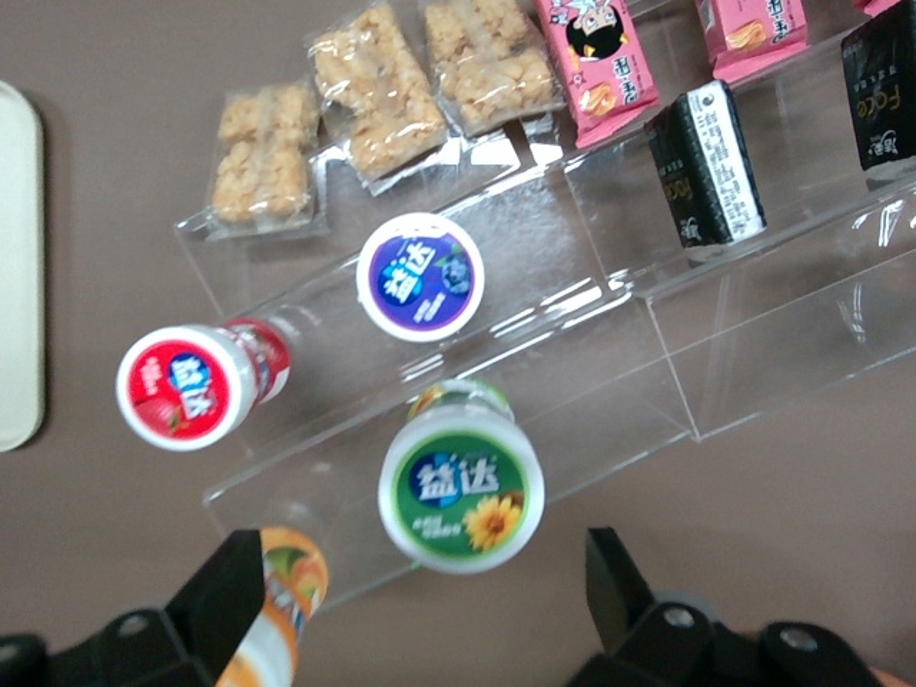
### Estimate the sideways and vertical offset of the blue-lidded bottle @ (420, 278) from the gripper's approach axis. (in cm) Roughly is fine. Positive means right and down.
(-1, -7)

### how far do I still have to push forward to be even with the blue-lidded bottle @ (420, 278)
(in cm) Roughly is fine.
9

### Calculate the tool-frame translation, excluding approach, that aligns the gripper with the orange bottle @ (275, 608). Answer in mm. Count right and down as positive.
(-64, 57)

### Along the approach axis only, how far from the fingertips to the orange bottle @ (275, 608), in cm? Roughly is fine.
5

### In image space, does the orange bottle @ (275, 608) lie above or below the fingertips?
Below.

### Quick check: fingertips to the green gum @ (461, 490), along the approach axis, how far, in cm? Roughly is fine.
3

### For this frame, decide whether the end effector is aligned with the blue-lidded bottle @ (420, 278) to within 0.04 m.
No.

